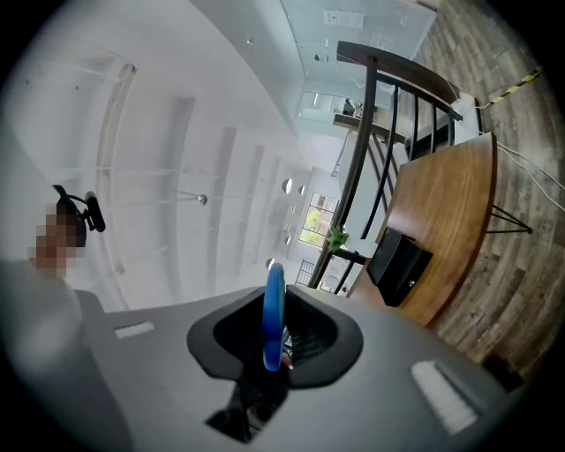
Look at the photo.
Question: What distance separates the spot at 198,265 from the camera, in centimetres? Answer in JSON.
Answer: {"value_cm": 343.3}

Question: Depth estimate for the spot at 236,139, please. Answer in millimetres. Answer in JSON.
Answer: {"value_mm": 3260}

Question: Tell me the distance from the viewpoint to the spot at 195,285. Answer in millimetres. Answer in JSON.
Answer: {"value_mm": 3466}

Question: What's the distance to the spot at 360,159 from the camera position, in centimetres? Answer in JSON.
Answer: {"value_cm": 77.3}

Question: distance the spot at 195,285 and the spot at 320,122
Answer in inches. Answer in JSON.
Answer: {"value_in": 230.7}

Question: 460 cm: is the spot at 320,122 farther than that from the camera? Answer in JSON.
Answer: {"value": false}

